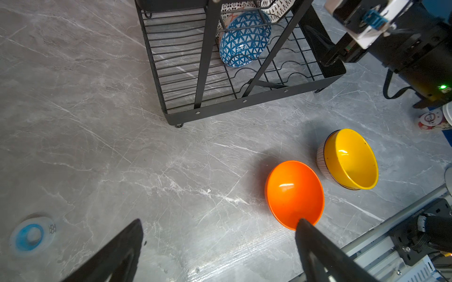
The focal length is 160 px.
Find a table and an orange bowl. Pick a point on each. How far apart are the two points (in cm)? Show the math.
Table: at (98, 122), depth ≈ 30.6 cm
Orange bowl: at (293, 193), depth ≈ 32.0 cm
Gap in the image plane ≈ 40.7 cm
Depth gap = 32.0 - 30.6 = 1.4 cm
Straight-line distance = √(gap in the image plane² + depth gap²) = √(40.7² + 1.4²) = 40.7 cm
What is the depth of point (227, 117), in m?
0.36
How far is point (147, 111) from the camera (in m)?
0.33
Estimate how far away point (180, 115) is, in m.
0.28
